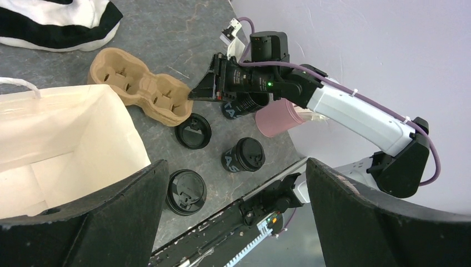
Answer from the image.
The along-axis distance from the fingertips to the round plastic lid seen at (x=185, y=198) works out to 0.118 meters.
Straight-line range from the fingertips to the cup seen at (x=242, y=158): 0.443 meters.
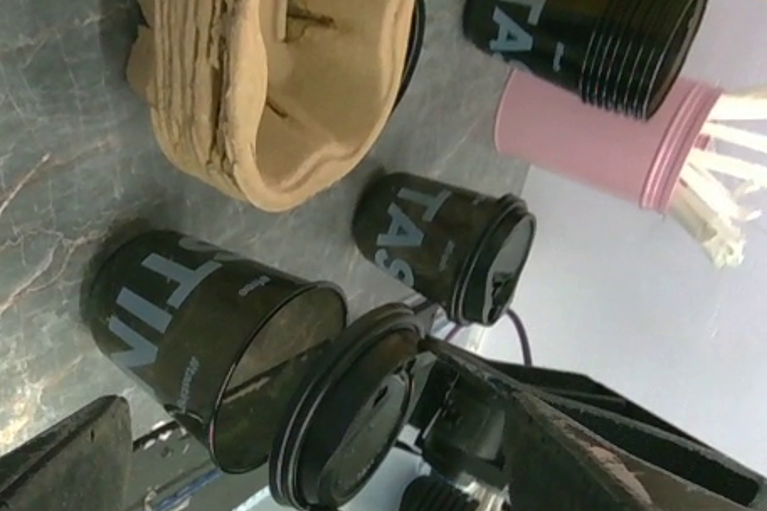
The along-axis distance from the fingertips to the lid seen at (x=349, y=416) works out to 0.054 meters.
